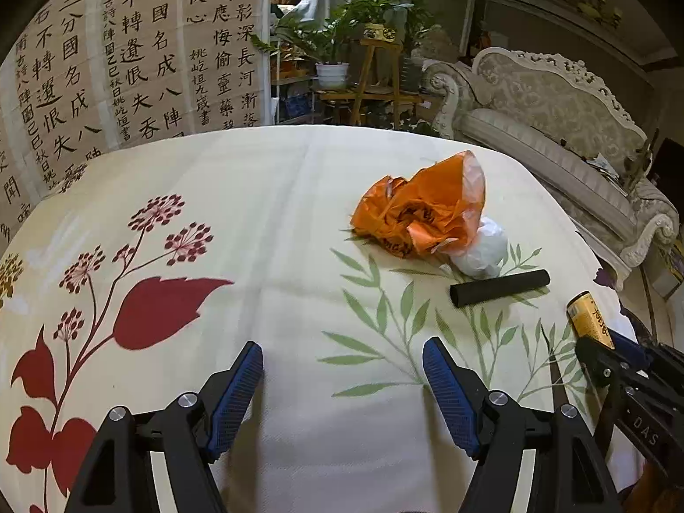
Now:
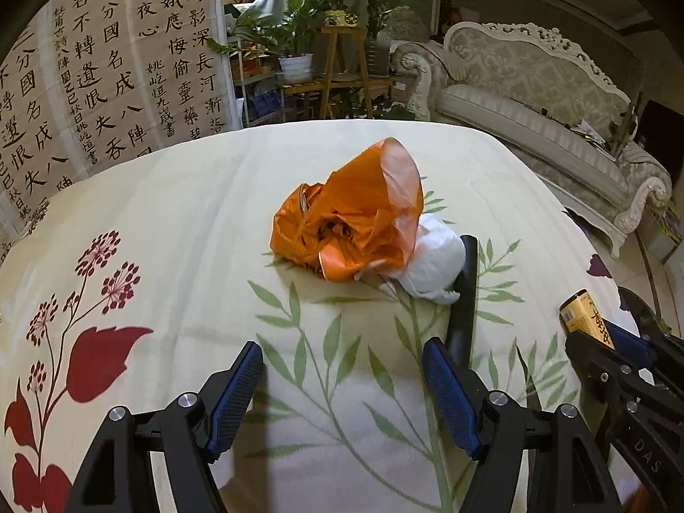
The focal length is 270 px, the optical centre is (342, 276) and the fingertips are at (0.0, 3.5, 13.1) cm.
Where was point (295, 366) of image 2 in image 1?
[378, 318]
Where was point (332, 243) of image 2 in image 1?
[415, 223]
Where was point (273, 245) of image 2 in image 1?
[355, 221]
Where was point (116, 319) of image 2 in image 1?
[185, 271]
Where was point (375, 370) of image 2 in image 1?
[441, 327]
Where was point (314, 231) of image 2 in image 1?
[396, 214]
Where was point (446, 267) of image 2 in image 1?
[495, 250]
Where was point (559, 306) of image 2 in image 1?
[567, 303]
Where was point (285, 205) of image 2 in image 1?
[372, 190]
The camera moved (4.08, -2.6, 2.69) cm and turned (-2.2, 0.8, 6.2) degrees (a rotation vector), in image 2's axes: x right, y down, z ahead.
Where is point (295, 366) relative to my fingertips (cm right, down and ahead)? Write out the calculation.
Match in image 1: (378, 318)
Lens distortion: small
With the camera's turn undone = (378, 318) rotated by (2.2, -0.8, -6.2) degrees = (378, 303)
Shift in x = 378 − 295 = 83 px
Pixels from centre = 378 − 342 = 36 px
Depth = (focal length × move right − pixels from centre × move ahead) / shift = (270 × 4.08 − 36 × 2.69) / 83 = (1101.6 − 96.84) / 83 = 1004.76 / 83 = 12.1 cm
Right of the camera ≈ -2.2 cm
Down from the camera ≈ 4.2 cm
From the fingertips = (right, down, depth) − fingertips = (-2.2, 4.2, 12.1) − (0.0, 3.5, 13.1) = (-2.2, 0.7, -1.0) cm
Would closing now pinch that exact spot? maybe
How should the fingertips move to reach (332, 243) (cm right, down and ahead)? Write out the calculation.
Match in image 1: (415, 223)
Lens distortion: small
With the camera's turn undone = (415, 223) rotated by (2.2, -0.8, -6.2) degrees = (405, 205)
Shift in x = 405 − 332 = 73 px
Pixels from centre = 405 − 342 = 63 px
Depth = (focal length × move right − pixels from centre × move ahead) / shift = (270 × 4.08 − 63 × 2.69) / 73 = (1101.6 − 169.47) / 73 = 932.13 / 73 = 12.8 cm
Right of the camera = (x − centre x) × depth / focal length = (332 − 342) × 12.8 / 270 = -0.5 cm
Down from the camera = (y − centre y) × depth / focal length = (243 − 276) × 12.8 / 270 = -1.6 cm
From the fingertips = (right, down, depth) − fingertips = (-0.5, -1.6, 12.8) − (0.0, 3.5, 13.1) = (-0.5, -5.1, -0.3) cm
Would closing now pinch that exact spot? no
